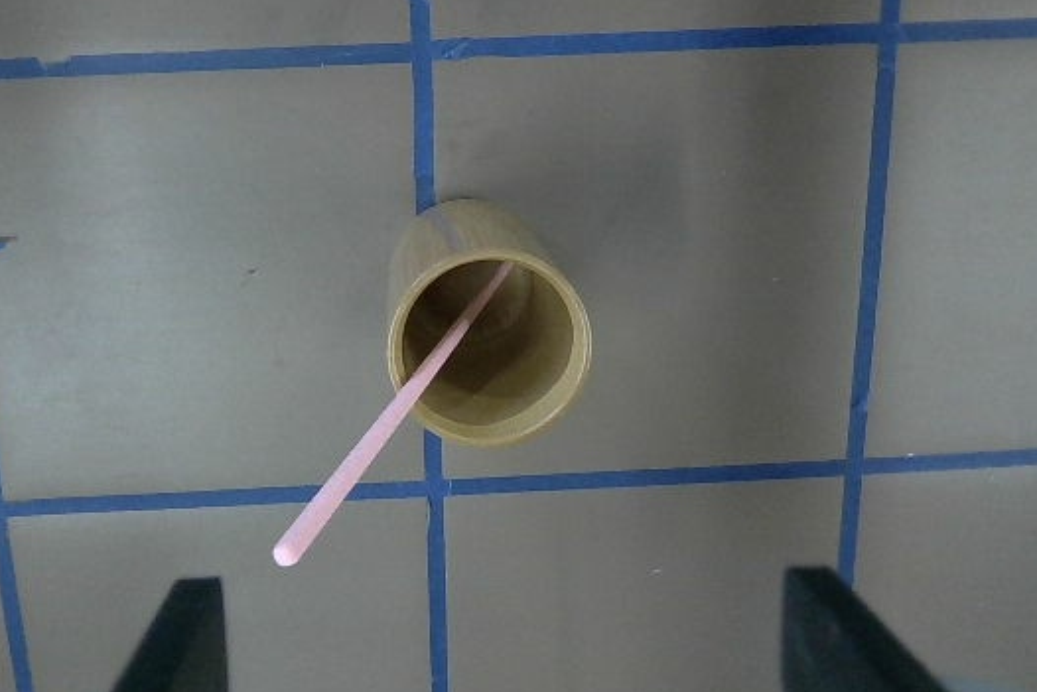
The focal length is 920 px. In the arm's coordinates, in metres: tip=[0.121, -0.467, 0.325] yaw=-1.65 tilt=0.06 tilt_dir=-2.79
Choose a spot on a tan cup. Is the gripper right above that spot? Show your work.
Tan cup: at (489, 351)
Spot straight below the gripper: (438, 272)
Gap right in the picture ≈ 0.025 m
Gap up in the picture ≈ -0.037 m
Picture right, in the arm's axes = (cos(yaw), sin(yaw)) = (cos(-1.65), sin(-1.65)) = (-0.079, -0.997)
Picture up, in the arm's axes = (-sin(yaw), cos(yaw)) = (0.997, -0.079)
Move = gap right × picture right + gap up × picture up = 0.025 × (-0.079, -0.997) + (-0.037) × (0.997, -0.079) = (-0.039, -0.022) m
Target = tip + move = (0.121, -0.467) + (-0.039, -0.022) = (0.082, -0.489) m
Length of the move = √((-0.039)² + (-0.022)²) = 0.045 m
Lined up (within 0.02 m)? 0.045 ≥ 0.02, so no
